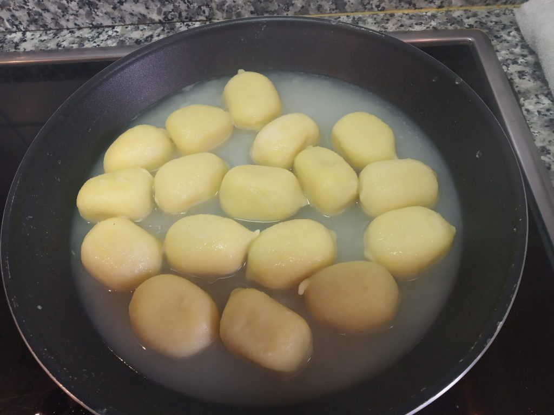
Could you estimate how far the potato dumpling at <351, 296> is from the camera? Answer in inches.
Answer:
Approximately 12.7 in.
point <78, 132> or point <293, 349> nearer to camera
Answer:
Point <293, 349>.
Depth reading at point <358, 295>? Answer in inches.
Answer:
Approximately 12.7 in.
Is the separation between point <19, 244> and the camera under 20 in? Reply YES or NO.
Answer:
YES.
